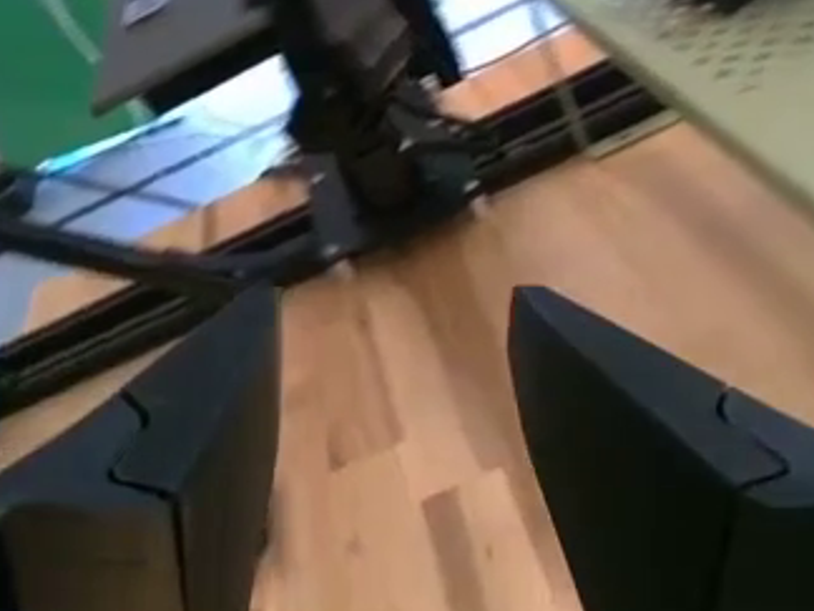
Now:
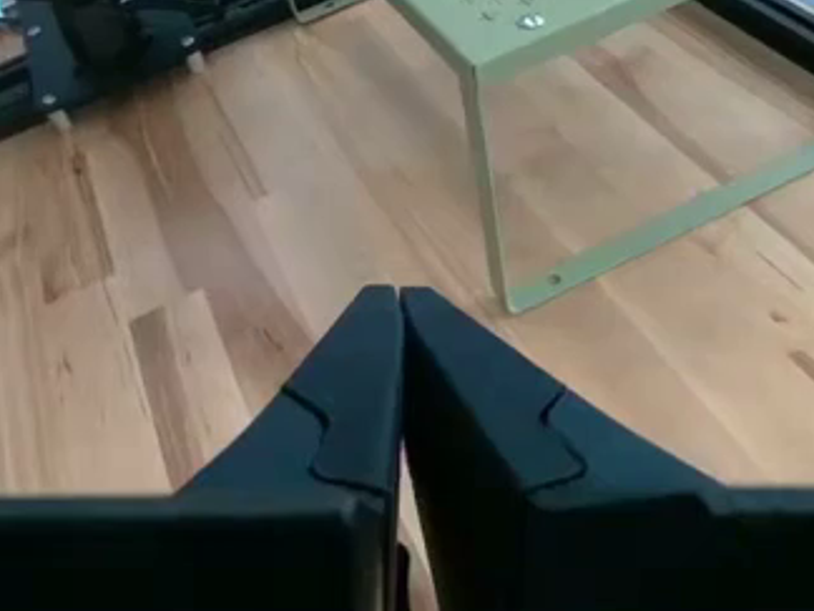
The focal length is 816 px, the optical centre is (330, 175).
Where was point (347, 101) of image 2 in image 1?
[655, 247]
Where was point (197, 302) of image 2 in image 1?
[495, 484]
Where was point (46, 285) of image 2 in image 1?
[331, 451]
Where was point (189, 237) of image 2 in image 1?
[483, 404]
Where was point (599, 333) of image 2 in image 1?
out of view
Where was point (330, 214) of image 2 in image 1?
hidden
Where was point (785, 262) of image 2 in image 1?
out of view
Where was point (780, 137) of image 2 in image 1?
out of view
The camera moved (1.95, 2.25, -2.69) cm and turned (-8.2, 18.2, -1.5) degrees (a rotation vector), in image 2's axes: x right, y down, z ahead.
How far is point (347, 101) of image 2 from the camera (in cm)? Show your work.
Same point in image 1: (655, 247)
Lens distortion: small
Corrected for the turn = (655, 247) rotated by (8.2, -18.2, 1.5) degrees = (379, 133)
Parallax in x = 379 - 347 = 32 px
Pixels from centre = 379 - 330 = 49 px
Depth = (focal length * move right - pixels from centre * move ahead) / parallax = (816 * 1.95 - 49 * (-2.69)) / 32 = (1591.2 - (-131.81)) / 32 = 1723.01 / 32 = 53.8 cm
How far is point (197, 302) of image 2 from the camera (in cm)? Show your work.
Same point in image 1: (495, 484)
Lens distortion: small
Corrected for the turn = (495, 484) rotated by (8.2, -18.2, 1.5) degrees = (225, 354)
Parallax in y = 354 - 302 = 52 px
Pixels from centre = 354 - 175 = 179 px
Depth = (focal length * move down - pixels from centre * move ahead) / parallax = (816 * 2.25 - 179 * (-2.69)) / 52 = (1836 - (-481.51)) / 52 = 2317.51 / 52 = 44.6 cm
